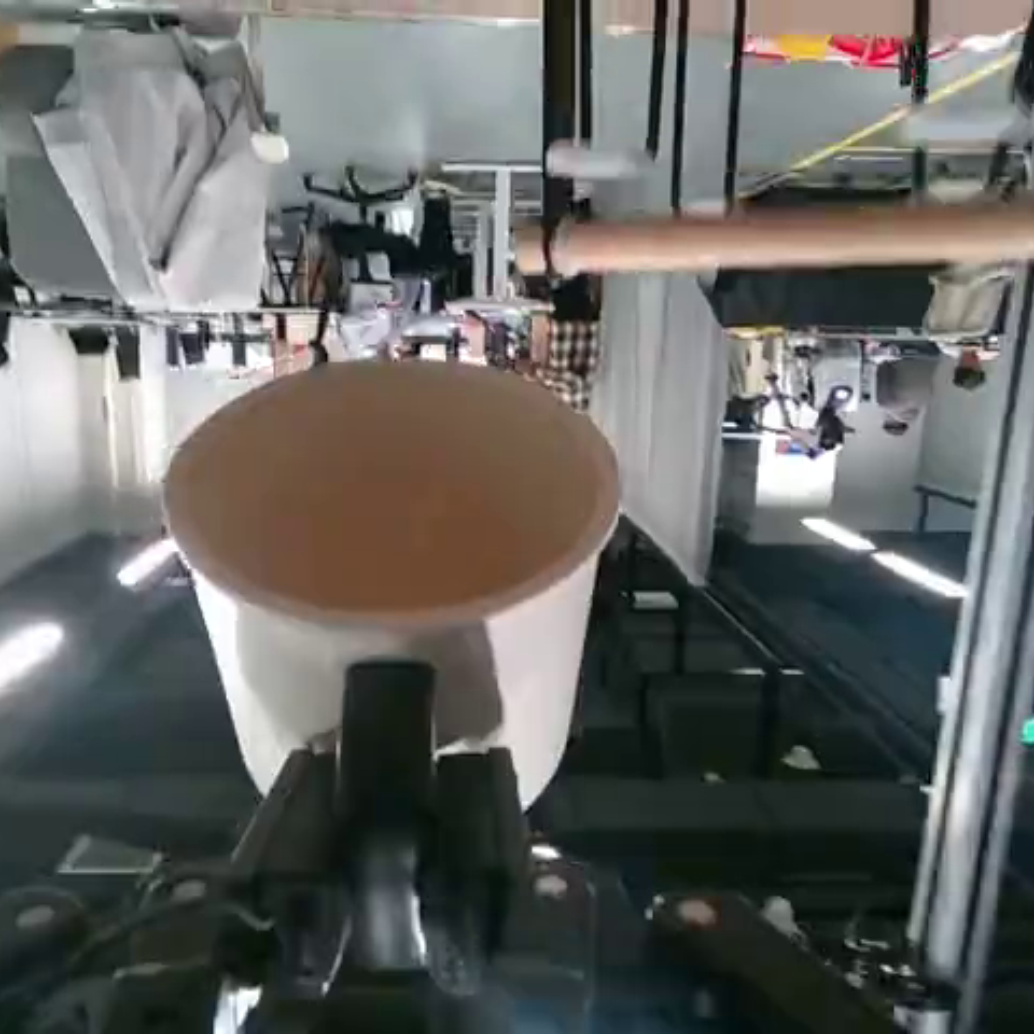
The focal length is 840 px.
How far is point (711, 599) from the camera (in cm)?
634.2
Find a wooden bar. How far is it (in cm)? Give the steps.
Pixel: (834, 235)
Edges: (842, 208), (844, 266)
Apparent size = sqrt((844 - 842)^2 + (266 - 208)^2) = 58 px
Actual size ≈ 1.4 cm
Depth = focal length * actual size / apparent size = 840 * 1.4 / 58 = 20.3 cm
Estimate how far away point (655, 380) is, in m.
6.036
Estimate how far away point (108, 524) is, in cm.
766.7
